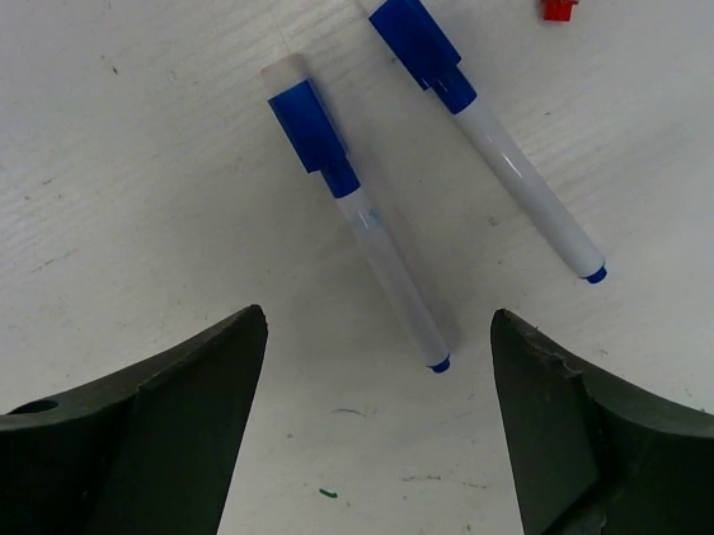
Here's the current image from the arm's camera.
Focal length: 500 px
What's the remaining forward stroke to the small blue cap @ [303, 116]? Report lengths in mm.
31

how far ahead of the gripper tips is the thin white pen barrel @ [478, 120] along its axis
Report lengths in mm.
43

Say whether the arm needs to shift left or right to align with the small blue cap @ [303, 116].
left

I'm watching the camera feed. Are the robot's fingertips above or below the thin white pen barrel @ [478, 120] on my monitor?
below

